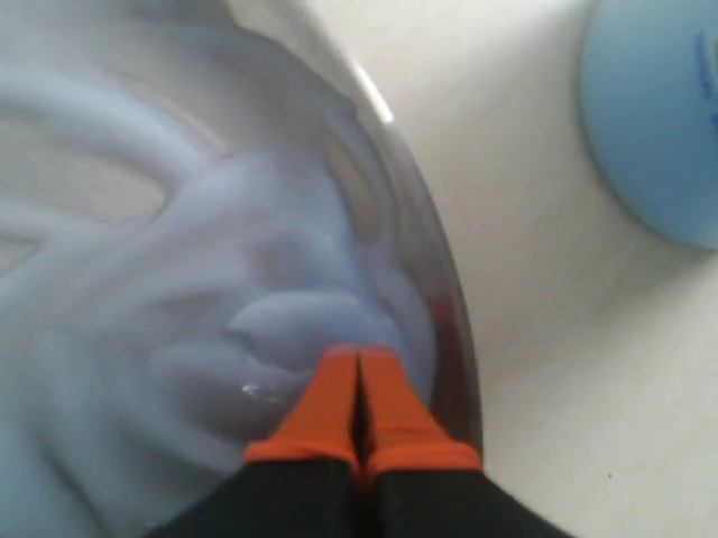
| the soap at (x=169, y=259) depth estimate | 12 cm |
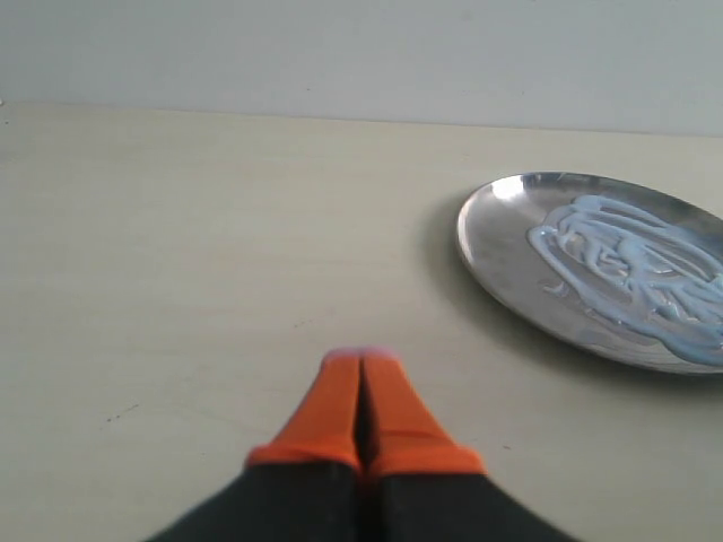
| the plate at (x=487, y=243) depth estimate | 46 cm |
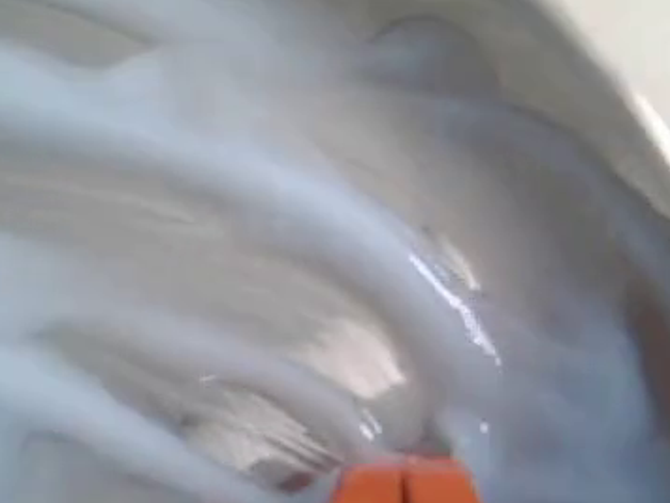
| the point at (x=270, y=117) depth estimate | 14 cm |
